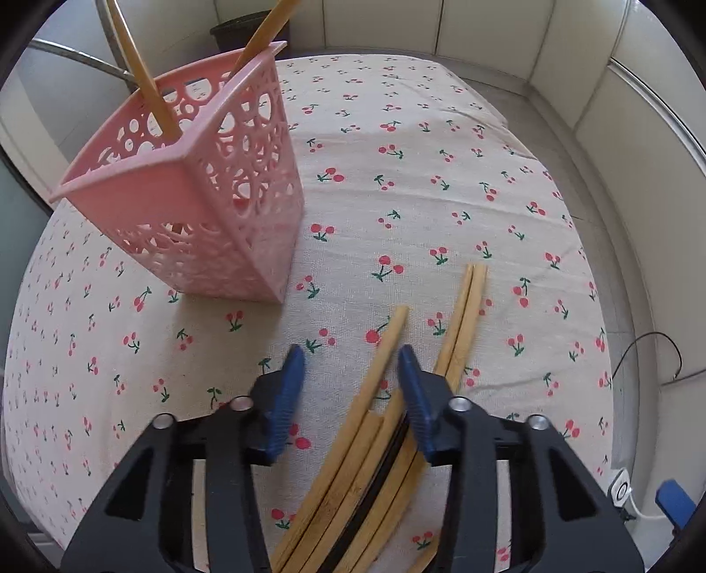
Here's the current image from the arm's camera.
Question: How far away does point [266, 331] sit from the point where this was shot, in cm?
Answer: ~13.0 cm

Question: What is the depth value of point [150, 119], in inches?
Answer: ~9.3 in

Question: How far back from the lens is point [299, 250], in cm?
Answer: ~14.8 cm

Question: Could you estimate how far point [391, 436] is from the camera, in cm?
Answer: ~10.7 cm

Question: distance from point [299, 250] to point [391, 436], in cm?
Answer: ~10.6 cm

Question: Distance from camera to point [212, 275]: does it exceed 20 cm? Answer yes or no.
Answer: no

